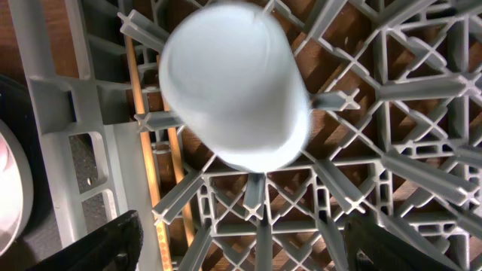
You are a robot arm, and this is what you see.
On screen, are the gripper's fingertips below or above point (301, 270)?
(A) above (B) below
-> (A) above
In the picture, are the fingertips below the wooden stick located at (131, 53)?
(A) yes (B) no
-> (A) yes
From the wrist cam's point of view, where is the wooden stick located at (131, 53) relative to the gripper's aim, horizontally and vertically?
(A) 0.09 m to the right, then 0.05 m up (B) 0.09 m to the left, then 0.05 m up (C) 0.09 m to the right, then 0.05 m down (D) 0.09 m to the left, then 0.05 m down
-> (B) 0.09 m to the left, then 0.05 m up
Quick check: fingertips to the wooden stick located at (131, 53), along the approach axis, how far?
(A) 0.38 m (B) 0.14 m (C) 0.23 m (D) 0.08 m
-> (B) 0.14 m
